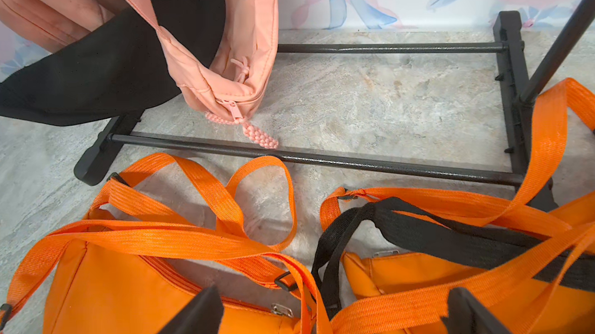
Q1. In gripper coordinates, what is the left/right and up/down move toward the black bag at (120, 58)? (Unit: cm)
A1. Left 23.9 centimeters and up 3.0 centimeters

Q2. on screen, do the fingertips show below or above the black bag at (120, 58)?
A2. Below

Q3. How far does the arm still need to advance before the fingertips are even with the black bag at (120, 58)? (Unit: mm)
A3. 246 millimeters

